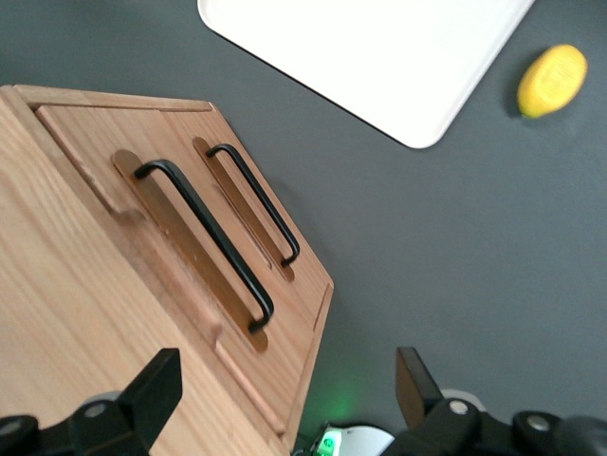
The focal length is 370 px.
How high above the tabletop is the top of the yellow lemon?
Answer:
It reaches 4.1 cm.
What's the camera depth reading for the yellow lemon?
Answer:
Depth: 41.7 cm.
